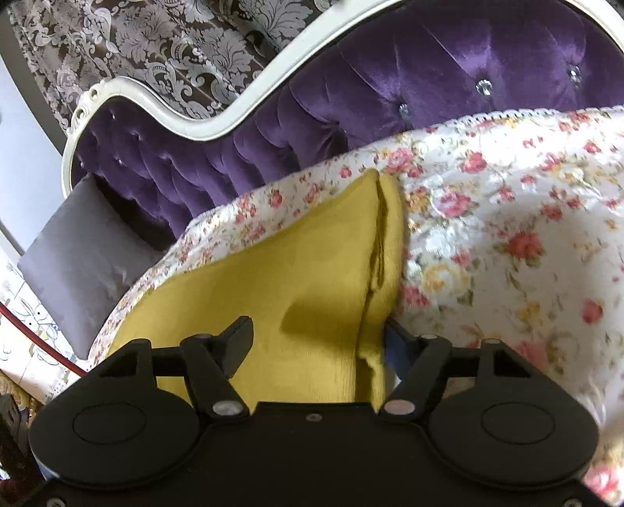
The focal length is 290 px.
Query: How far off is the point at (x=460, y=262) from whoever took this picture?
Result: Around 165 millimeters.
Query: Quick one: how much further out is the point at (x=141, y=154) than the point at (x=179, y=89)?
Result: Around 139 millimeters.
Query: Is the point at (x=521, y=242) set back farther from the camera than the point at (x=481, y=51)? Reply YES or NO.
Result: NO.
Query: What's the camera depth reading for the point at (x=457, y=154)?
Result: Around 233 millimeters.
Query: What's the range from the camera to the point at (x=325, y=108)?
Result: Around 345 millimeters.
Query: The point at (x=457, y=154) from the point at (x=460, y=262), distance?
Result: Around 125 millimeters.
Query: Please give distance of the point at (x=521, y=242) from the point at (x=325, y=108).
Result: Around 292 millimeters.
